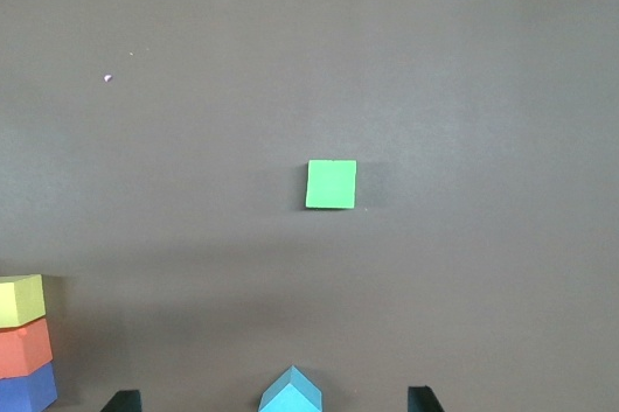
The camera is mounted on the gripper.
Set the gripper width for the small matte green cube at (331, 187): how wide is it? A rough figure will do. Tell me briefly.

It measures about 6 cm.

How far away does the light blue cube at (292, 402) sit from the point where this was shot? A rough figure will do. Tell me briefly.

Roughly 58 cm from the viewpoint.

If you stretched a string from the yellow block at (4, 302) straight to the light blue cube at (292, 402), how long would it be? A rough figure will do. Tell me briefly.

approx 39 cm

